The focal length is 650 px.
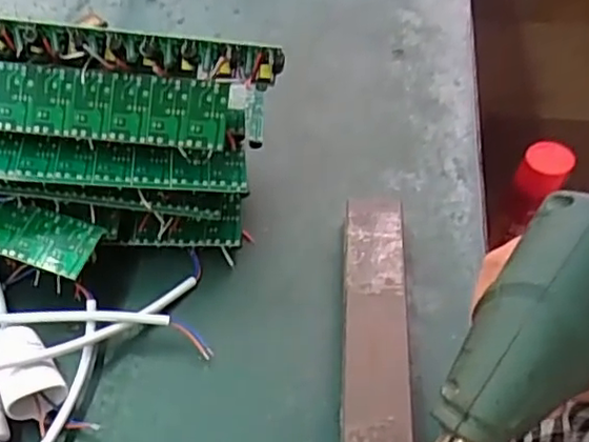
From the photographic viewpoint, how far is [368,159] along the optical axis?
0.429 meters

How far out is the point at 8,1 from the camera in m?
0.532

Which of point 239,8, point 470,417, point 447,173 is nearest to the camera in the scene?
point 470,417

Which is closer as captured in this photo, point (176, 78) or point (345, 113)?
point (176, 78)

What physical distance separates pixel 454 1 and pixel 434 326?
26.9 centimetres

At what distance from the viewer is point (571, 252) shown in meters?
0.220

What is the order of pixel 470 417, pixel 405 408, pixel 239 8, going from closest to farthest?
pixel 470 417 < pixel 405 408 < pixel 239 8

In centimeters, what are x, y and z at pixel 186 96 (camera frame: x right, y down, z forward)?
(-5.9, -6.5, 35.2)

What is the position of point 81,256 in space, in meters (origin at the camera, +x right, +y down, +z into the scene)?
(-0.113, 0.018, 0.333)

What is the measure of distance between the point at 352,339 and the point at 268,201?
11.1 cm

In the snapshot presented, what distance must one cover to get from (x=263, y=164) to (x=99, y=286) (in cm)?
12.8

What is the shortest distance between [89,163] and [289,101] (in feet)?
0.501

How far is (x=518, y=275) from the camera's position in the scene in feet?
0.749

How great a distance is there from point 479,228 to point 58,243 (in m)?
0.236

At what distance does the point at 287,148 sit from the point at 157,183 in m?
0.109

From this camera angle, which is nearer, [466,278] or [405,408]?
[405,408]

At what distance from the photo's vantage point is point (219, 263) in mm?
377

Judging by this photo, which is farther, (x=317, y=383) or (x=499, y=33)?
(x=499, y=33)

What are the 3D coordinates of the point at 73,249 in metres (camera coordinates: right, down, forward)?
(-0.119, 0.015, 0.337)

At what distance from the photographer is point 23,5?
531 mm

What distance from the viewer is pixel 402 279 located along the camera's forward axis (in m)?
0.350

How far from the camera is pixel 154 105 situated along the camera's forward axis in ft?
1.147

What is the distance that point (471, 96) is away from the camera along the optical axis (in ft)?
1.505
